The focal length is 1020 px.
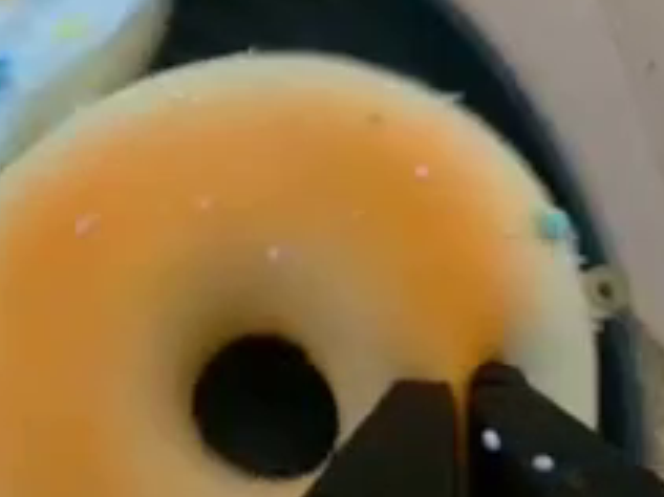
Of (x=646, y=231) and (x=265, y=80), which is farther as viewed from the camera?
(x=646, y=231)

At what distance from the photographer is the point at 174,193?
11.3 centimetres

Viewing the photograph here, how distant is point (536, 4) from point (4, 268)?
0.116 metres

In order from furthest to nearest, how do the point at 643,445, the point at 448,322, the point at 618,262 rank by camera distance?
1. the point at 618,262
2. the point at 643,445
3. the point at 448,322

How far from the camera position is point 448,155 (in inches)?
4.48

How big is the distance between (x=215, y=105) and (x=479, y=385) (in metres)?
0.043

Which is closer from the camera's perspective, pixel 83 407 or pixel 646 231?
pixel 83 407

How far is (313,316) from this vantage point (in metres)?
0.117

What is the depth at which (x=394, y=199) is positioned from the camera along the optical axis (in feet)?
0.368

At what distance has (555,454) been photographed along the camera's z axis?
0.082 metres

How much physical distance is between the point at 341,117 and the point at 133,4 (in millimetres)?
40

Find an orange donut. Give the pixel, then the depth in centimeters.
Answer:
[133,341], 11.4 centimeters

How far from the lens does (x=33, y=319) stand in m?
0.110

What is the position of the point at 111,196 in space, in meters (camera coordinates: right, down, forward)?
(-0.024, -0.006, 0.113)

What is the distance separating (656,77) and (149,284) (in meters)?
0.111

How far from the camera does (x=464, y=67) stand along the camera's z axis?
14.7cm

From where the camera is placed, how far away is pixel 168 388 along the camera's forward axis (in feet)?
0.387

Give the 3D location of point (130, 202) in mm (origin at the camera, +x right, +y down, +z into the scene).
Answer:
(-22, -5, 113)
